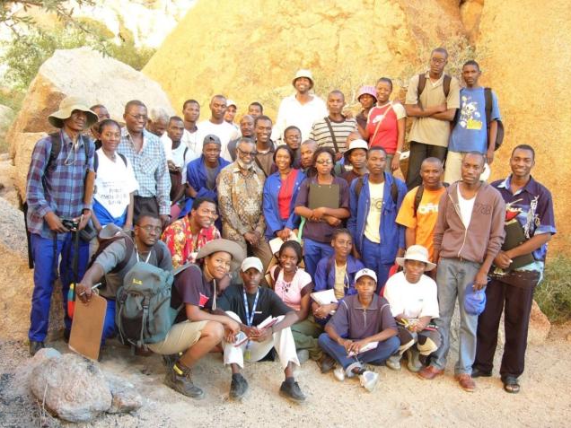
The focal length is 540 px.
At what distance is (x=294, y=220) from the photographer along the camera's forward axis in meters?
5.81

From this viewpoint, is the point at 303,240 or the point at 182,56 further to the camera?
the point at 182,56

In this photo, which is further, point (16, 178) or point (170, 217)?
point (16, 178)

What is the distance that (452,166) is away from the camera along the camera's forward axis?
6.04 meters

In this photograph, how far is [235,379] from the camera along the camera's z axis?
176 inches

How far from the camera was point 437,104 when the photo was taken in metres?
6.06

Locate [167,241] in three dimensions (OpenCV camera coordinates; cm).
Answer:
(-114, 27, 521)

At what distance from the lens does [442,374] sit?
17.1 ft

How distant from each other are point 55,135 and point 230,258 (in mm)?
1755

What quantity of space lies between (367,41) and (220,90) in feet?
10.9

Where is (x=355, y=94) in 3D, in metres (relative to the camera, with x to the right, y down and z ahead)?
(1.31, -2.22, 9.98)

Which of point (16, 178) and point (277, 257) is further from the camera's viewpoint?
point (16, 178)

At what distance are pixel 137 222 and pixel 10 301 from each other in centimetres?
165

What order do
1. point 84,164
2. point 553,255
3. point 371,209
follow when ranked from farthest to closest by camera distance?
point 553,255, point 371,209, point 84,164

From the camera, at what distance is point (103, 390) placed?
3.78 m

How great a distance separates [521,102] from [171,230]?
6.53 metres

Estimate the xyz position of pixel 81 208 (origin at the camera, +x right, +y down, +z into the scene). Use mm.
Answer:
(-1740, -46, 4585)

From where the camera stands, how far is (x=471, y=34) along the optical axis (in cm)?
1067

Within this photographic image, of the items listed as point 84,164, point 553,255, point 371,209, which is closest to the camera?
point 84,164

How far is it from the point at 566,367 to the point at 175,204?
4.67 meters

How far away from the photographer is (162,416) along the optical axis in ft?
13.0

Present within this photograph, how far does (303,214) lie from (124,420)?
268 centimetres

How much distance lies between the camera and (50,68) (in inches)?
329
